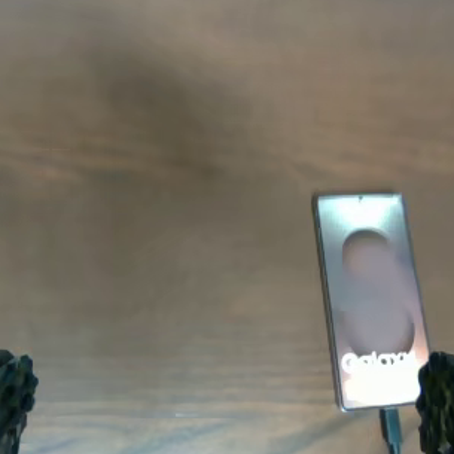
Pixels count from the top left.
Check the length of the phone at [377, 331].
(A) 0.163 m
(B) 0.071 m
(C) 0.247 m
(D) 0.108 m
A

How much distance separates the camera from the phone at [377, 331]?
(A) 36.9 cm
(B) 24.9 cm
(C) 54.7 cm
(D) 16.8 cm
A

